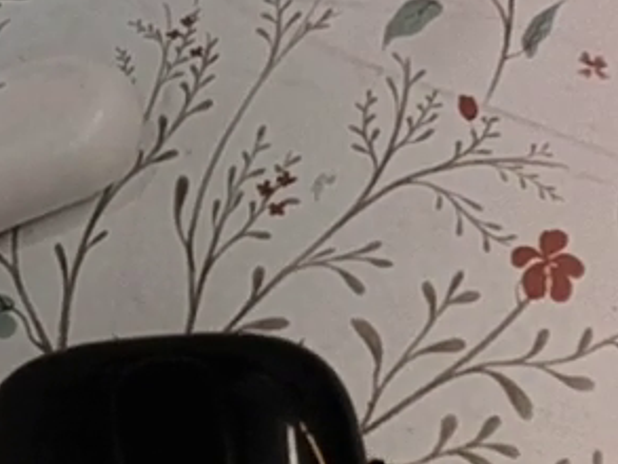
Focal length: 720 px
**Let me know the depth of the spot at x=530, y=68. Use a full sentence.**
The spot at x=530, y=68 has a depth from the camera of 19.3 centimeters.

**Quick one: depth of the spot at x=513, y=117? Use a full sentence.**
Seen from the camera, the spot at x=513, y=117 lies at a depth of 18.3 centimeters.

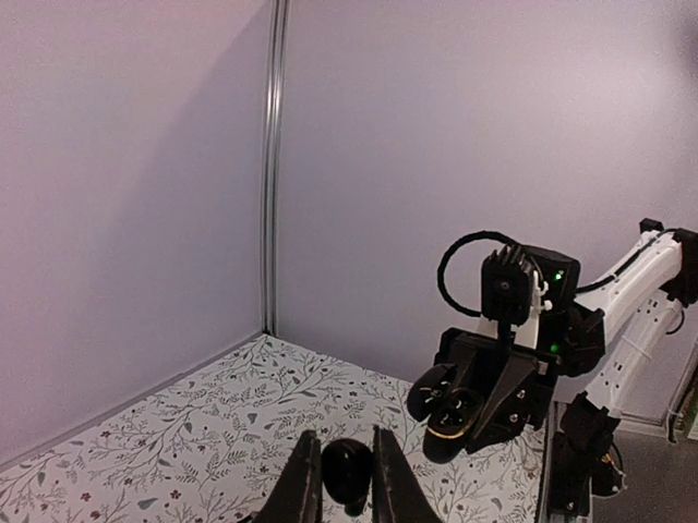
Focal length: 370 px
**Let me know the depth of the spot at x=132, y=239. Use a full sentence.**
The spot at x=132, y=239 has a depth from the camera of 60.1 centimeters.

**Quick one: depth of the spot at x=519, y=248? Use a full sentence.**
Seen from the camera, the spot at x=519, y=248 lies at a depth of 23.3 centimeters.

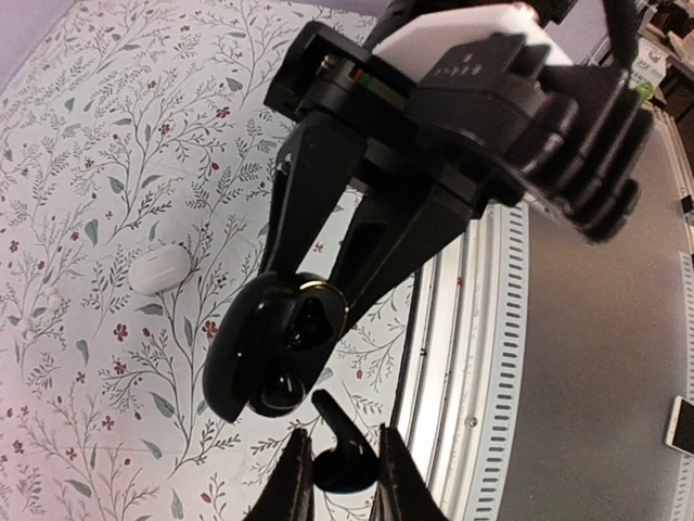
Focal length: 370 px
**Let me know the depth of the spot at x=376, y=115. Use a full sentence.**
The spot at x=376, y=115 has a depth from the camera of 11.0 centimeters.

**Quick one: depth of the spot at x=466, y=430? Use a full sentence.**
Seen from the camera, the spot at x=466, y=430 lies at a depth of 32.3 centimeters.

